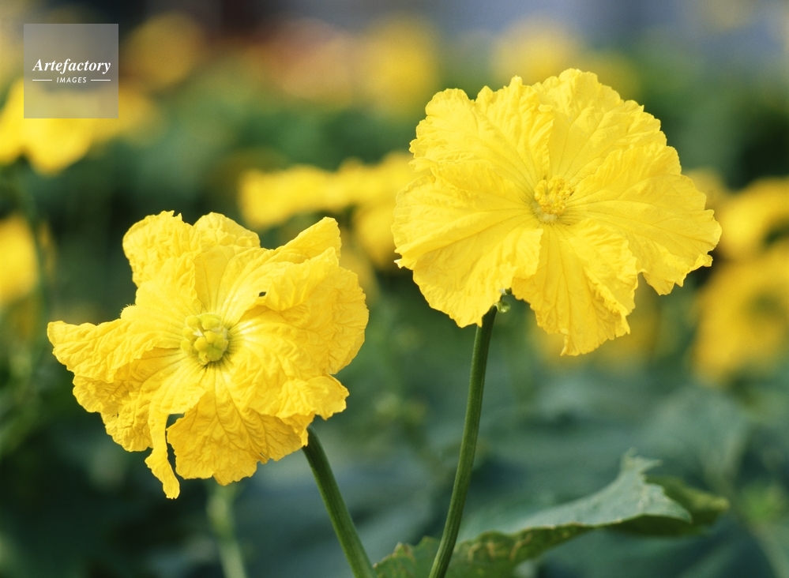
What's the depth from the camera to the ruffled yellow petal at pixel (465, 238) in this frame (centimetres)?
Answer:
32.9 cm
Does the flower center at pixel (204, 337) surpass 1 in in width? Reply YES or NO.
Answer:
NO
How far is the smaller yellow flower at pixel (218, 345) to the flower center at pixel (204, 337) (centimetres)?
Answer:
0.4 cm
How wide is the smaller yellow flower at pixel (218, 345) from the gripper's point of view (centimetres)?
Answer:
7.5 cm
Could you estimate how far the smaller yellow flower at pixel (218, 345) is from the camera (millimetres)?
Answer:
330 mm
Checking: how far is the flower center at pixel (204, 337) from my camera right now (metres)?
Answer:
0.330 m
